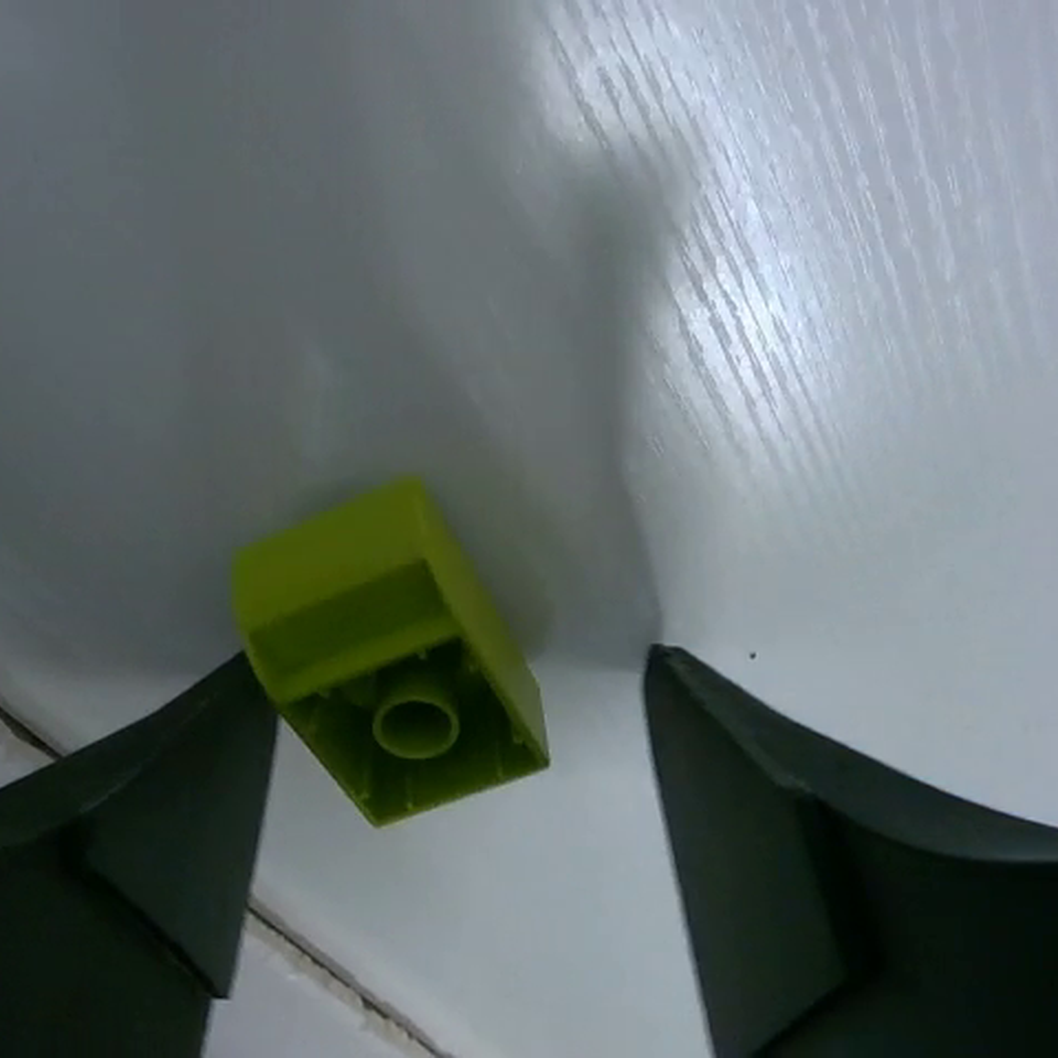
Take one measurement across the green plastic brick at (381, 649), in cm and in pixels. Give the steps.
Real size ≈ 5.0 cm
Endpoints: (315, 516), (455, 796)
Size in the image = √((455 − 315)² + (796 − 516)²) = 313 px
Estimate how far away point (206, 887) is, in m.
0.107
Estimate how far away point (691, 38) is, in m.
0.102
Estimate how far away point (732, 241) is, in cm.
11.5
